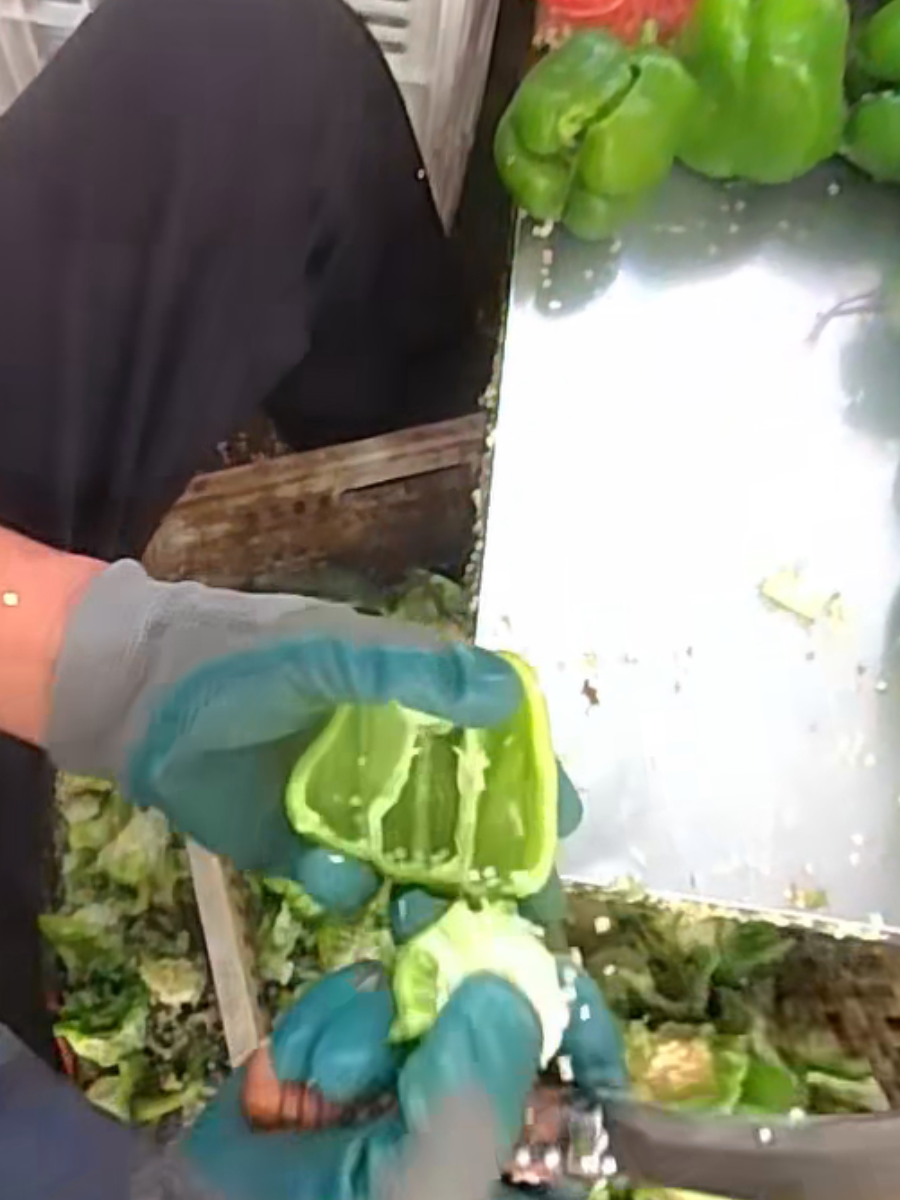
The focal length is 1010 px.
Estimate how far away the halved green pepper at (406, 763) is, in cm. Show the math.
Opposite edges: (286, 782), (561, 782)
Real size ≈ 9.2 cm
Size in the image = 561 - 286 = 275 px
Distance = focal length × real size / size in the image = 1010 × 9.2 / 275 = 33.8 cm
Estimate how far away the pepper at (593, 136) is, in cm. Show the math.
Opposite edges: (644, 42), (575, 238)
Real size ≈ 10.0 cm
Size in the image = √((644 - 575)² + (238 - 42)²) = 208 px
Distance = focal length × real size / size in the image = 1010 × 10.0 / 208 = 48.6 cm
